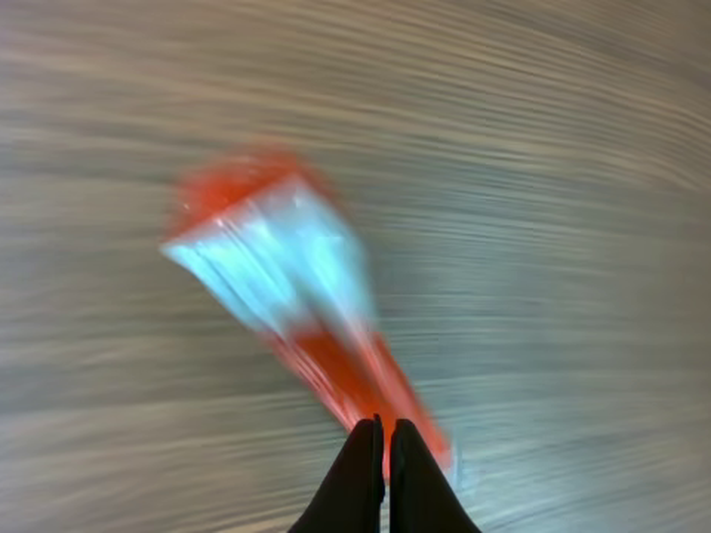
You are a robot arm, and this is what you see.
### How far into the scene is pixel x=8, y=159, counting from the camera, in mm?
125 millimeters from the camera.

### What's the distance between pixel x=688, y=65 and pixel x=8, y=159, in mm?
Somewhere around 264 millimeters.

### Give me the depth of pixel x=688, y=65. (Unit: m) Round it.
It's 0.21 meters away.

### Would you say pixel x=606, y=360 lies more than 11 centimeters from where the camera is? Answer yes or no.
Yes

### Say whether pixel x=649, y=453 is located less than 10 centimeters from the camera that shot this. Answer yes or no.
No

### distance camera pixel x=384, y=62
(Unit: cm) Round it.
Roughly 16 centimeters.

